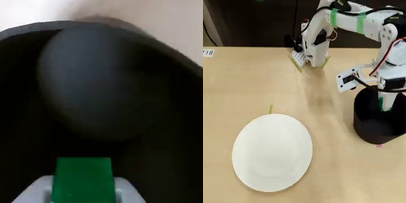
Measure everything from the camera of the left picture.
range the spot at (16,2) to the spot at (118,7) (millimeters) = 69
the spot at (192,23) distance from lens (millimeters) = 152
the spot at (190,31) distance from lens (millimeters) = 154
camera depth of the spot at (16,2) (millimeters) = 149
the spot at (4,10) ↔ the spot at (192,23) distance (millimeters) = 122
Euclidean the spot at (164,34)–the spot at (190,31) (millimeters) = 14
the spot at (118,7) depth estimate (millimeters) = 149
